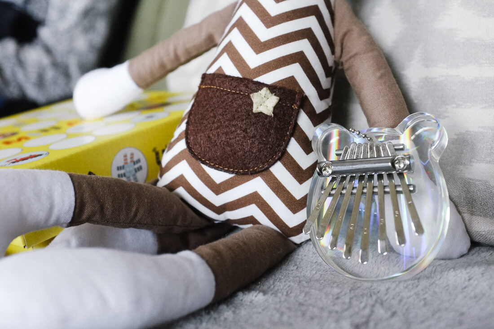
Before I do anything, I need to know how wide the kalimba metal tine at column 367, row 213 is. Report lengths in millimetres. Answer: 6 mm
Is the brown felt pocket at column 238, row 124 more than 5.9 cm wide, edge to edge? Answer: Yep
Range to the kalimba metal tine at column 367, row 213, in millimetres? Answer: 463 mm
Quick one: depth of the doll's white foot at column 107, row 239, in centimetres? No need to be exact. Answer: 54 cm
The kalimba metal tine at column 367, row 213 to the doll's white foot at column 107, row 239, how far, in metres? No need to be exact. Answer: 0.22 m
